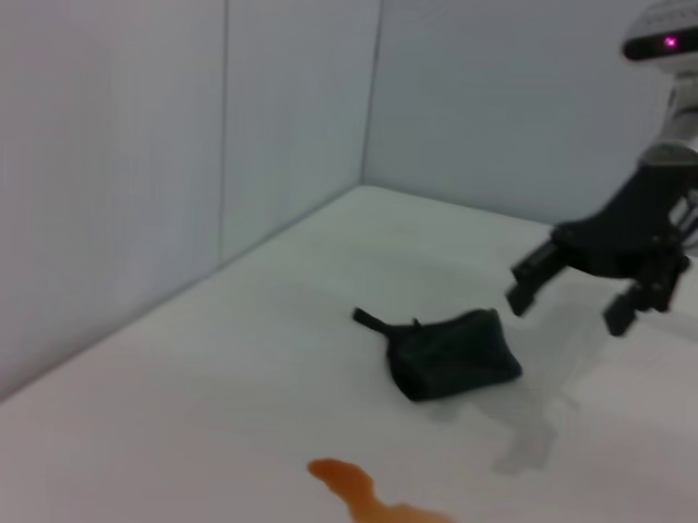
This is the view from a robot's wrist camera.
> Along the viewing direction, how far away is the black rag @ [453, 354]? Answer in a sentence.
The camera sees the black rag @ [453, 354] at a depth of 0.561 m.
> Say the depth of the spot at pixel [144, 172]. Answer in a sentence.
Measured from the camera, the spot at pixel [144, 172] is 0.559 m away.
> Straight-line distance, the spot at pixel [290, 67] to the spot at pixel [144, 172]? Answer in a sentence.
Measured point to point, the spot at pixel [290, 67] and the spot at pixel [144, 172] are 0.250 m apart.
